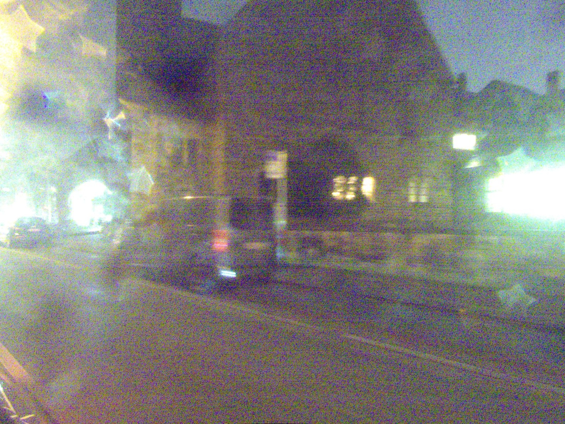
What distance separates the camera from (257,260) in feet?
22.1

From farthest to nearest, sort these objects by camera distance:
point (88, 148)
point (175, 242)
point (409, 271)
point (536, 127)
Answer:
point (88, 148)
point (536, 127)
point (409, 271)
point (175, 242)

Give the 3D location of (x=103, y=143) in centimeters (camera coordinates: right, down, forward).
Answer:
(-2081, -774, 4080)

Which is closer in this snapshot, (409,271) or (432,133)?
(409,271)

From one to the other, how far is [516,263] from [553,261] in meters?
0.56

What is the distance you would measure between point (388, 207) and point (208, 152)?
1150 cm

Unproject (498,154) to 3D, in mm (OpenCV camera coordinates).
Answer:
(15980, -4172, 26338)

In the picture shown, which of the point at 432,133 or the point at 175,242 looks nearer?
the point at 175,242

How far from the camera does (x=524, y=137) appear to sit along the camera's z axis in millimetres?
26821

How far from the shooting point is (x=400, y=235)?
797 centimetres

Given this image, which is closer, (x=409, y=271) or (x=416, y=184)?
(x=409, y=271)

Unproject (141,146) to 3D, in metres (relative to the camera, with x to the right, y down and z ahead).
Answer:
(-10.00, -4.54, 24.76)

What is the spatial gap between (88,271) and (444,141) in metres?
22.8

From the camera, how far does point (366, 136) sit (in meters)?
21.5

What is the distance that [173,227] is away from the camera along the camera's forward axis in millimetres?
7102

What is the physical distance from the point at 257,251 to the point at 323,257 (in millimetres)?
3125

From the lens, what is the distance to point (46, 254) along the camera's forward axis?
14.3 m

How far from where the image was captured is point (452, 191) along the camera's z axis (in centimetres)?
2449

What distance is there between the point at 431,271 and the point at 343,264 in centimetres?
213

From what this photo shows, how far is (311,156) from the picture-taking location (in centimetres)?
1789

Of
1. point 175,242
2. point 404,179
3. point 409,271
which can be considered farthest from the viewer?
point 404,179

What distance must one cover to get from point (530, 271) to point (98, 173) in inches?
1581

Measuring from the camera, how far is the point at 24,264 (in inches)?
445
